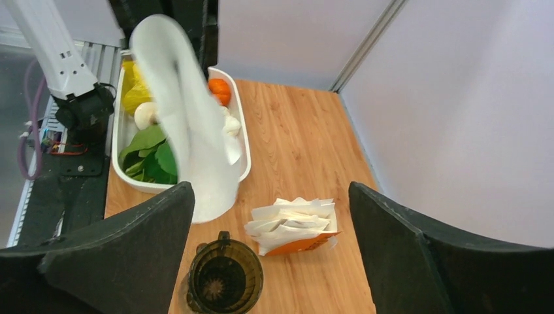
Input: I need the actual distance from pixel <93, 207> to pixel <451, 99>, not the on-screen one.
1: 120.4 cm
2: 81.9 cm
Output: 2
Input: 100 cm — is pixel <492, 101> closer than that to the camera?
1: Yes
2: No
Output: 1
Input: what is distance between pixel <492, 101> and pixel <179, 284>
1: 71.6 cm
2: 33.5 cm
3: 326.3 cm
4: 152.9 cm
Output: 1
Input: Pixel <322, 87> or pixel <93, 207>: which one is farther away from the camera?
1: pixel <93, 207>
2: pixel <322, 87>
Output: 2
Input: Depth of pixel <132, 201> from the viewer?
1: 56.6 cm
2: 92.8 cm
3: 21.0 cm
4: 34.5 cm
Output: 1
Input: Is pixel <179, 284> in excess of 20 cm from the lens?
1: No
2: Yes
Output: 1
